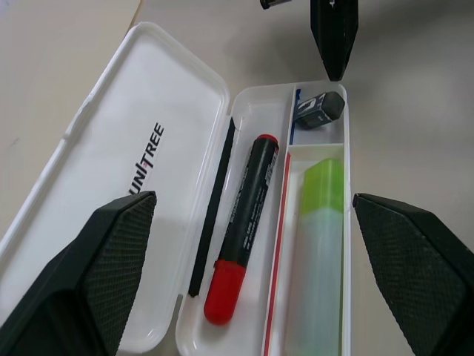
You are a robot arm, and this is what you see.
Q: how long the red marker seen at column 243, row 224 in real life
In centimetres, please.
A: 11.1
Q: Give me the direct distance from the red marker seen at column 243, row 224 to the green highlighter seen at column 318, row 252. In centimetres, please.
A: 4.2
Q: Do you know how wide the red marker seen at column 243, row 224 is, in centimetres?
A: 1.5
